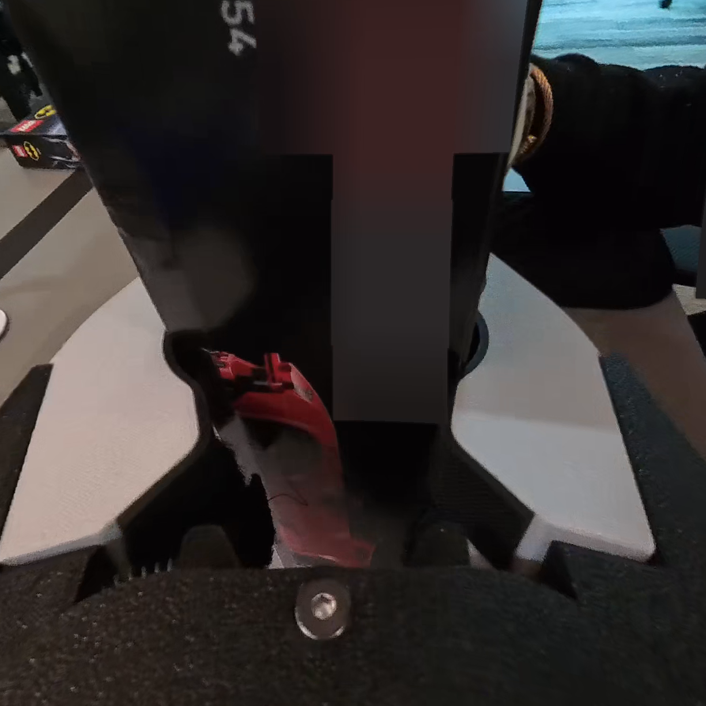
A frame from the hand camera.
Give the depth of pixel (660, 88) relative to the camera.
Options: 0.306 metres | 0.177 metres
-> 0.306 metres
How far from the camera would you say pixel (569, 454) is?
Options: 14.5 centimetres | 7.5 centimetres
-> 7.5 centimetres
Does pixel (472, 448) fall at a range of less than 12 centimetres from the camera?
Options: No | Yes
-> Yes
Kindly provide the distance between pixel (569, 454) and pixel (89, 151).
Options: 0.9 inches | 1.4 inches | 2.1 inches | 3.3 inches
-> 3.3 inches
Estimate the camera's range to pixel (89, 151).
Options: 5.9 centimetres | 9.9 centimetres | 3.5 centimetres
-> 5.9 centimetres
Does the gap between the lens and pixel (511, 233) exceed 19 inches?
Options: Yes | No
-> No
